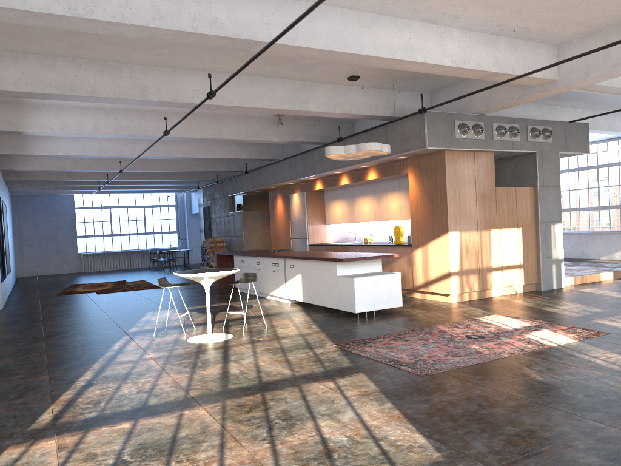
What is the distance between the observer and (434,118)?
361 inches

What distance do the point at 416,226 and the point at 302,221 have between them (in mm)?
4867

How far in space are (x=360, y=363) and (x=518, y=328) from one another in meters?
2.47

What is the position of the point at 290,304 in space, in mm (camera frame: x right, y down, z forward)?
(-824, 1165, 10403)

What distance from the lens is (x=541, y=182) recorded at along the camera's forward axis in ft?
34.4

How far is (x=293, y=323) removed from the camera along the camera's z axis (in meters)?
8.31

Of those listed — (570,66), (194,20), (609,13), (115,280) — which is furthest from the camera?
(115,280)

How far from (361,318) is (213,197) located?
12.8 m

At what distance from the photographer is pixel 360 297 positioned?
8.36 meters

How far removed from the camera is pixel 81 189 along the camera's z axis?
2140 cm

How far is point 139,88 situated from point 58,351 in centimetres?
386

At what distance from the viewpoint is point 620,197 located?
644 inches

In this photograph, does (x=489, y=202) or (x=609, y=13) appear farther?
(x=489, y=202)

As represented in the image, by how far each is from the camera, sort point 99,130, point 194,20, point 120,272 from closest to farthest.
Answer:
1. point 194,20
2. point 99,130
3. point 120,272

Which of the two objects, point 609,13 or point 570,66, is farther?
point 570,66

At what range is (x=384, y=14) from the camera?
6.42 m

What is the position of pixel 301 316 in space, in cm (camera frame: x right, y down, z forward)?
(-53, 120, 896)

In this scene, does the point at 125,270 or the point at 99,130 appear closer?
the point at 99,130

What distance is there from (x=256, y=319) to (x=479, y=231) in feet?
14.2

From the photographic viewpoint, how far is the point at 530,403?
4.21m

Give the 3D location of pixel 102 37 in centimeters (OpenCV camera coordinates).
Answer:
(-288, -258, 671)

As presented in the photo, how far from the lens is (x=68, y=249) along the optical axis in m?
24.4

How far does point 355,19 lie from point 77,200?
72.1 feet
